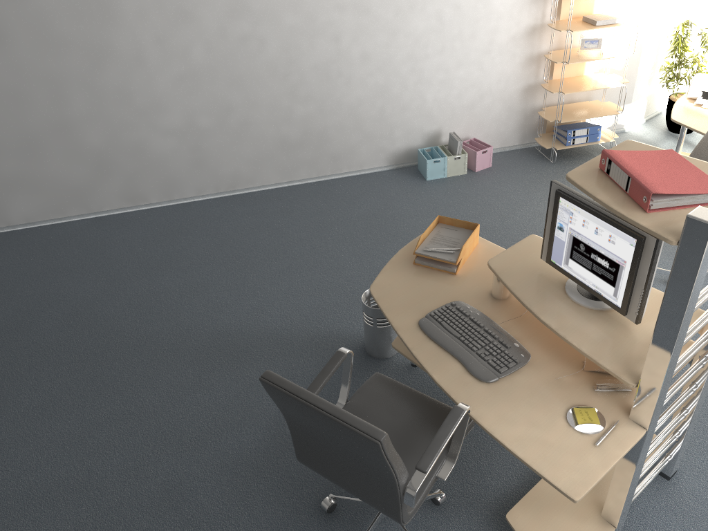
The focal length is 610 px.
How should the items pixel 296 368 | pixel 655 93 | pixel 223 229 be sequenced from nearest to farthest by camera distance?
1. pixel 296 368
2. pixel 223 229
3. pixel 655 93

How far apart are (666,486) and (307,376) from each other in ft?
6.06

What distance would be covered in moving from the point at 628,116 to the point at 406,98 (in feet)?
7.38

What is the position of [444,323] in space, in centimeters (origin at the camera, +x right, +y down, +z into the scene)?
(38, 25, 261)

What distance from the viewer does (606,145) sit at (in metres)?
5.66

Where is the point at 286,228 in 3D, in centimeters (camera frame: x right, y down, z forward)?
(-53, -29, 481)

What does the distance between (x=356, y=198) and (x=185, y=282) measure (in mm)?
1612

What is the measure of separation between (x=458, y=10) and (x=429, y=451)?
393 cm

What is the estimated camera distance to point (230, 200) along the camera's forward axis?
5.25 meters

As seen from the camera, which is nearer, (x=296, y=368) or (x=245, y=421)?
(x=245, y=421)

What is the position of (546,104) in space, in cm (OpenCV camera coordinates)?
(175, -146, 556)

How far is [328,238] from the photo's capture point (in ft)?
15.3

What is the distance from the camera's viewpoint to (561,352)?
8.08ft

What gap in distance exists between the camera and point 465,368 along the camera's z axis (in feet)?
7.94

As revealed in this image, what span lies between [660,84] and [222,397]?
5178mm

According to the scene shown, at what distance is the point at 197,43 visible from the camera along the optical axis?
4.62m

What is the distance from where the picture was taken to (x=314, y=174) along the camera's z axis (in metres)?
5.43

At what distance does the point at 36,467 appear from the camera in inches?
121

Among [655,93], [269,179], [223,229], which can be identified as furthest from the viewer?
[655,93]

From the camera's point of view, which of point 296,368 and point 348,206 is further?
point 348,206

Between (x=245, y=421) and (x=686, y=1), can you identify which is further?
(x=686, y=1)

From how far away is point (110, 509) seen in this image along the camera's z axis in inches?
112

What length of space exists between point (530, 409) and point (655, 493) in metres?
0.99
